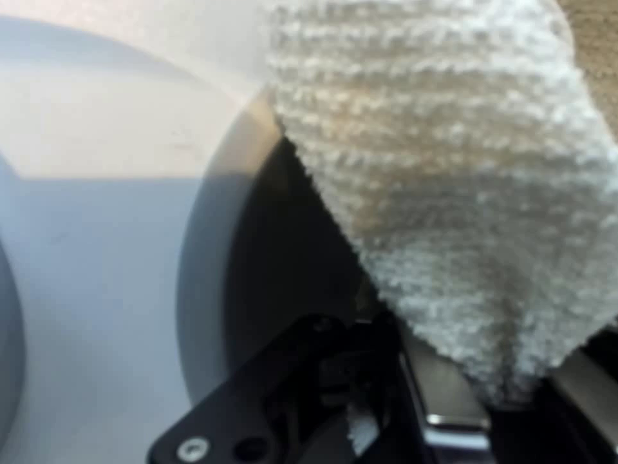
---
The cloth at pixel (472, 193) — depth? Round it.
8 cm
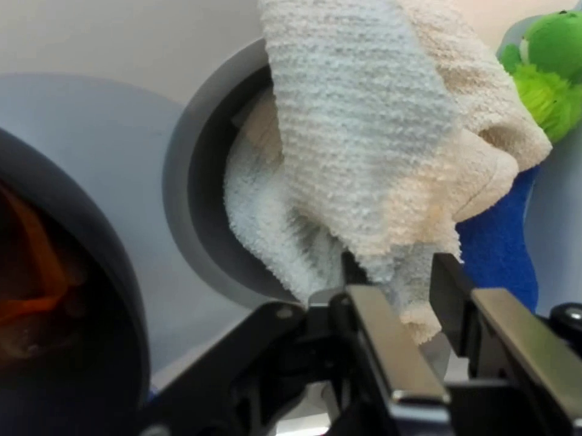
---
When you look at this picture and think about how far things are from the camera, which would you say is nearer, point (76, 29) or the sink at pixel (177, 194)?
point (76, 29)
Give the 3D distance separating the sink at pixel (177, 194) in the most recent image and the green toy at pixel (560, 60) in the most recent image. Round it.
19 cm
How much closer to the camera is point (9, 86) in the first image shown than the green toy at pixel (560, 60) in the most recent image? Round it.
8 cm
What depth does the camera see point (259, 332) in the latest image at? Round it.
10 cm
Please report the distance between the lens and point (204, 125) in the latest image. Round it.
20 cm
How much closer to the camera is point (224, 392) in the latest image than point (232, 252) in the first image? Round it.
3 cm
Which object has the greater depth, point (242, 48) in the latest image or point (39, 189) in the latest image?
point (242, 48) in the latest image
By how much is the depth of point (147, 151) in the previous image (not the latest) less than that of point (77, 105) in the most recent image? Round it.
8 cm
